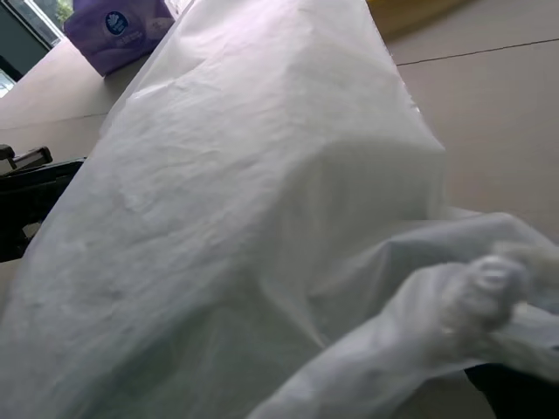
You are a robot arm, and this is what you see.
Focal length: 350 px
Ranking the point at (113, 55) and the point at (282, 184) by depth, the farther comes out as the point at (113, 55).
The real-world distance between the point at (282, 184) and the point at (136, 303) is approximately 74 mm.
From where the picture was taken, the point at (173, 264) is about 138 mm away.
